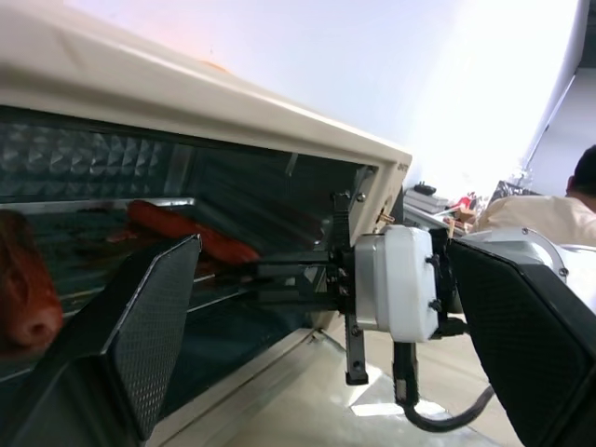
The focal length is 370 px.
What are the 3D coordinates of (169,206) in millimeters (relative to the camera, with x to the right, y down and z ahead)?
(-139, -20, 398)

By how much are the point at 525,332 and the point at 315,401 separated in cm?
23.3

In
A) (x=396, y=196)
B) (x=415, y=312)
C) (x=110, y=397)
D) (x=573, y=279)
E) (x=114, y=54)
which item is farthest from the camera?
(x=396, y=196)

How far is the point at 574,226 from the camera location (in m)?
1.15

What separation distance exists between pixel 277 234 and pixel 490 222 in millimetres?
1172

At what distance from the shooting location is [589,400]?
57 millimetres

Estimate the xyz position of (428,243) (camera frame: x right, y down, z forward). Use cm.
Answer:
(6.6, 0.9, 18.4)

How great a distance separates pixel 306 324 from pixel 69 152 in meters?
0.25

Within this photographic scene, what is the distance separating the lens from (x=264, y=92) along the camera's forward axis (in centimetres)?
13.8

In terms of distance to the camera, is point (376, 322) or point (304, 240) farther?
point (304, 240)

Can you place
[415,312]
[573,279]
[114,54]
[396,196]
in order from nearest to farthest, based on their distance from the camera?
[114,54]
[415,312]
[573,279]
[396,196]

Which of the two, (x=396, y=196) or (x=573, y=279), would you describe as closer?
(x=573, y=279)

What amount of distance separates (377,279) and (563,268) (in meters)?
0.14

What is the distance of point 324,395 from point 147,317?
9.63 inches

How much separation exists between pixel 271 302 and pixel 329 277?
45mm

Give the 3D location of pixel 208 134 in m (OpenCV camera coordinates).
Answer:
(-0.032, -0.033, 0.131)

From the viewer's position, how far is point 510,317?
0.239ft

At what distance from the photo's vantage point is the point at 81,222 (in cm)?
31.6

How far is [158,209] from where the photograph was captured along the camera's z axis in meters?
0.35

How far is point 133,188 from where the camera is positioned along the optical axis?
1.190ft

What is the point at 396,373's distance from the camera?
186mm

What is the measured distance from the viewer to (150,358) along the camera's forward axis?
69 millimetres

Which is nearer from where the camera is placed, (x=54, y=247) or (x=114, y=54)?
(x=114, y=54)
